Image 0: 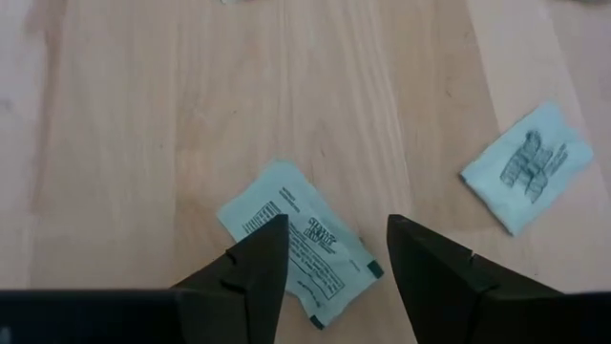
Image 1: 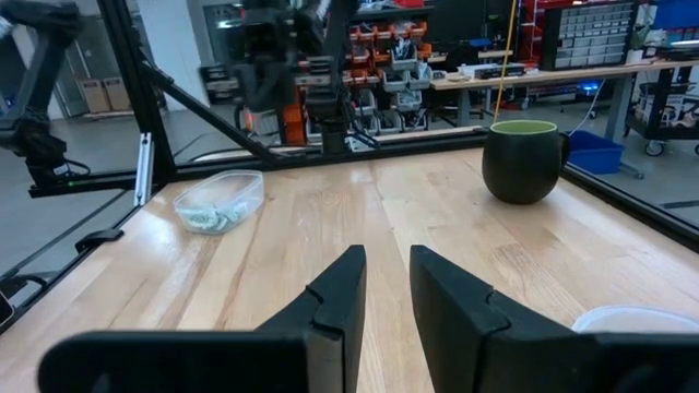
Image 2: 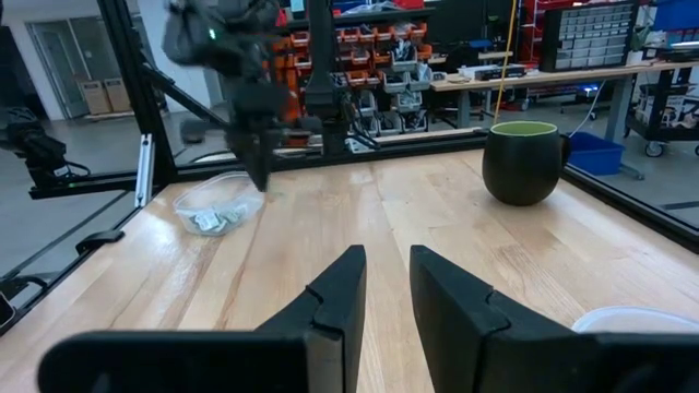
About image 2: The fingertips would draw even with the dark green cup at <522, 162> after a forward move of 35.4 cm.
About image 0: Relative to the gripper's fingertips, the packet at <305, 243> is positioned 1.1 cm to the left, 1.0 cm down and 0.5 cm forward.
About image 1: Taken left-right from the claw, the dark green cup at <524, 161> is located 21.5 cm to the right.
